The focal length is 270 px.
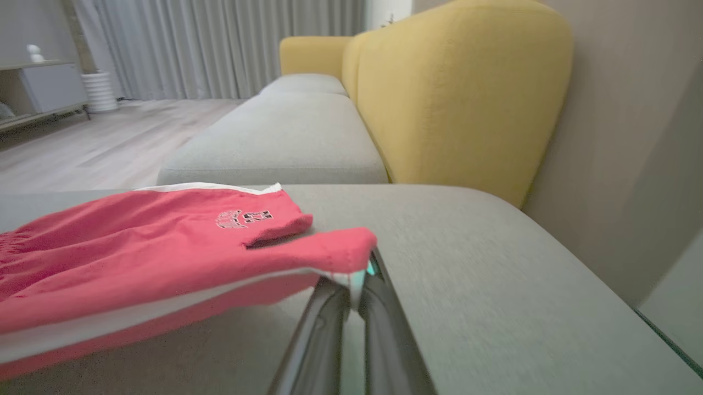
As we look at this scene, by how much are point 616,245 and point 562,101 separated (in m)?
0.308

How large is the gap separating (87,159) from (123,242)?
1.993 metres

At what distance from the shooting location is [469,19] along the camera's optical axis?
47.3cm

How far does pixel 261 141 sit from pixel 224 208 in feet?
1.421

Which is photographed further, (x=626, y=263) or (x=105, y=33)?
(x=105, y=33)

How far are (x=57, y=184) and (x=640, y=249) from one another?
223.3 centimetres

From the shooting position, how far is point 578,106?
533 millimetres

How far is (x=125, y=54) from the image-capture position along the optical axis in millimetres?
3051

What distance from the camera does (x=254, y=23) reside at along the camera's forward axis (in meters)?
3.053

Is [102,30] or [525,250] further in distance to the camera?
[102,30]

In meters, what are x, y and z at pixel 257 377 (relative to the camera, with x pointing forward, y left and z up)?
(0.189, 0.066, -0.112)

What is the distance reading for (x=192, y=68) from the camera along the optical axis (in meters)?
3.208

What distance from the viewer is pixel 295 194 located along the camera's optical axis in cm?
42.1

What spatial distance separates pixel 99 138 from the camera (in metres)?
1.929

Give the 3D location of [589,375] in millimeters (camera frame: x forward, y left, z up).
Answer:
(203, -187, -124)

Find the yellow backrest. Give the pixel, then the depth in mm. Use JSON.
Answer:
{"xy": [456, 93], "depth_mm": 514}

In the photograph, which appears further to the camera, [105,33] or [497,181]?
[105,33]

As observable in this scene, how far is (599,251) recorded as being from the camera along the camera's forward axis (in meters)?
0.522
